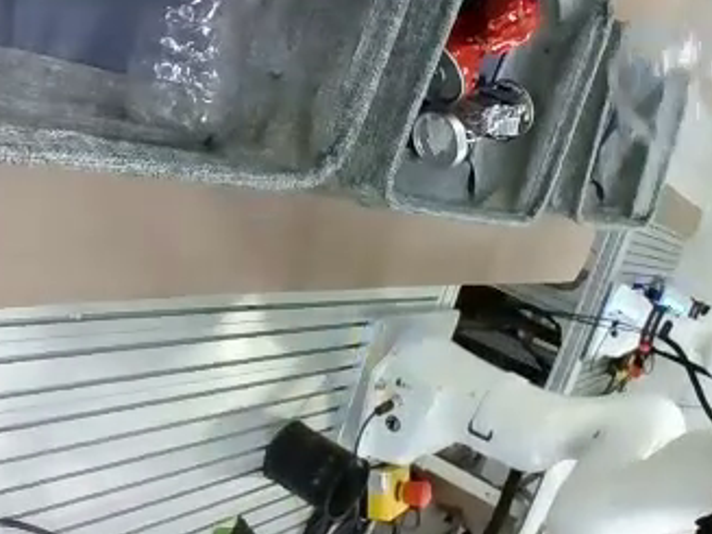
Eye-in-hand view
[request] Could you tell me how far apart the spot at (127, 219) and the spot at (75, 358) really are (cm)?
[reply] around 23.5 cm
[request] What's the distance from my viewpoint to the spot at (127, 219) (cm)?
[reply] around 42.3 cm
[request] Figure out whether the spot at (153, 223) or the spot at (223, 419) is nearer the camera.
[reply] the spot at (153, 223)
[request] Quick check: how far is the spot at (153, 223) from the spot at (301, 162) (cm)?
[reply] around 9.6 cm
[request] distance the spot at (634, 7) and the spot at (223, 419)
Use cm.
[reply] around 70.6 cm
[request] Which one is closer to the lens, the spot at (301, 162) or the spot at (634, 7), in this image?
[reply] the spot at (301, 162)
[request] how much behind the spot at (75, 358) is the spot at (586, 147)
Use cm.
[reply] around 14.7 cm
